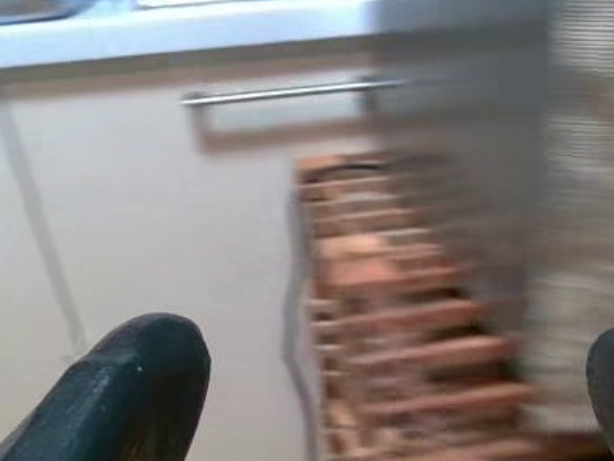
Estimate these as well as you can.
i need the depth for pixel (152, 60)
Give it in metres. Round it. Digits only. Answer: 0.67
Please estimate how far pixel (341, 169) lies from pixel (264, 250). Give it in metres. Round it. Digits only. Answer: 0.15
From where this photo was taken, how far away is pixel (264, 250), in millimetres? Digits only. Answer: 774
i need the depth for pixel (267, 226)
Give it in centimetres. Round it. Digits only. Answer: 76
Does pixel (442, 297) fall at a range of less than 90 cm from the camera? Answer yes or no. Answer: yes
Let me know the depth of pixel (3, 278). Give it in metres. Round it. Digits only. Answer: 0.76
